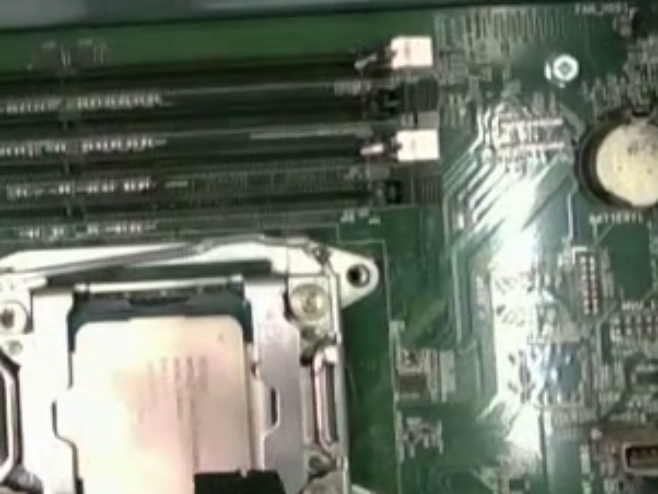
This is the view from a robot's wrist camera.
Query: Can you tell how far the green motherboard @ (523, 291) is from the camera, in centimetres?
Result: ~21.7 cm
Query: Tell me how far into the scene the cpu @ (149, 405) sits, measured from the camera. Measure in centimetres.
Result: ~19.7 cm
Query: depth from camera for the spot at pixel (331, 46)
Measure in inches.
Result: ~8.1 in
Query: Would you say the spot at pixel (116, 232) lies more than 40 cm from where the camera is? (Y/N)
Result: N
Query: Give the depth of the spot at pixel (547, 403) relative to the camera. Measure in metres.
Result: ~0.219 m
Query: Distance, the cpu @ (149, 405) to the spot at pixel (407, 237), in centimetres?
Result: ~7.2 cm
